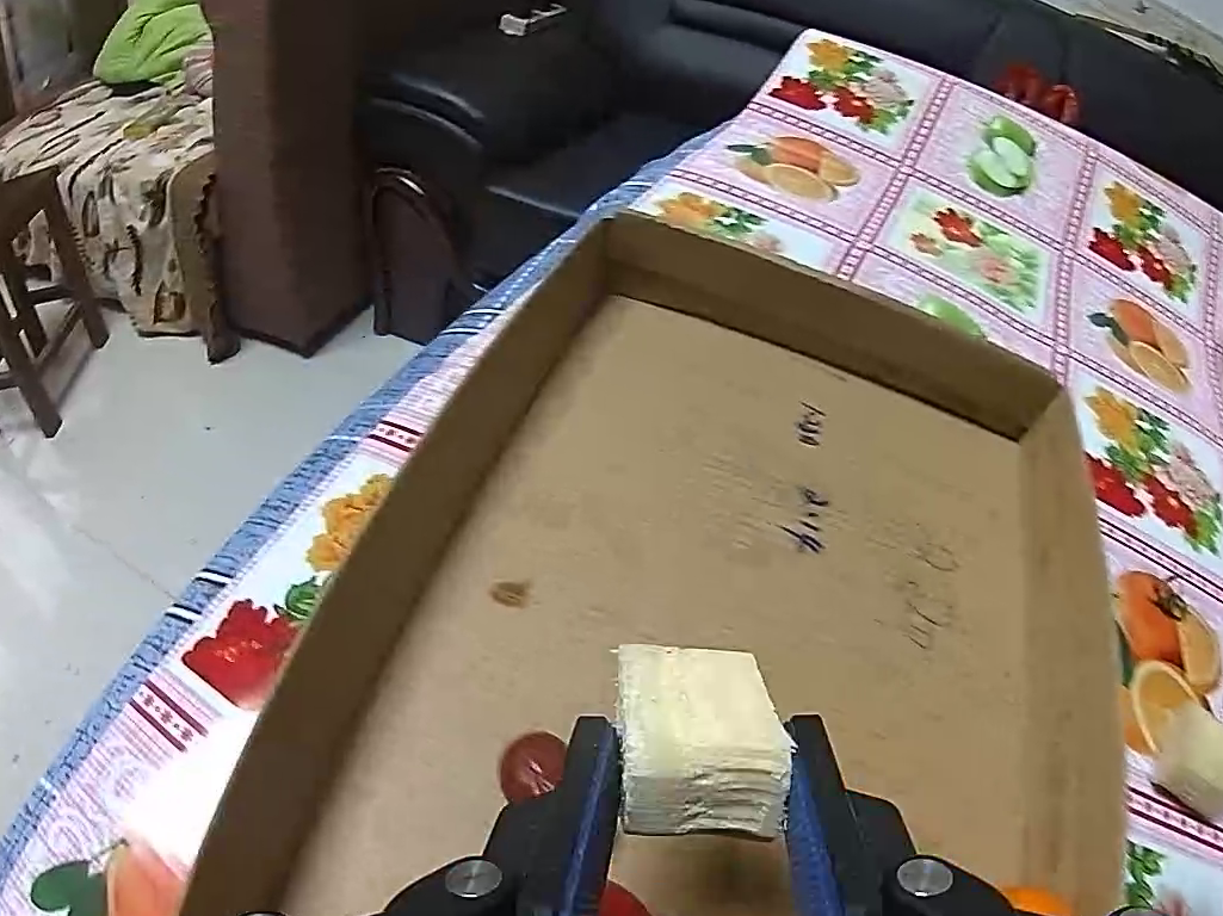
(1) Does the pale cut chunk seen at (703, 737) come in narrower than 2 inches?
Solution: Yep
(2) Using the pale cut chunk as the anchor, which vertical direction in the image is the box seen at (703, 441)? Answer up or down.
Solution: up
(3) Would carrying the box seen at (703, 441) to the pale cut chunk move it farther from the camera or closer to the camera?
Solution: closer
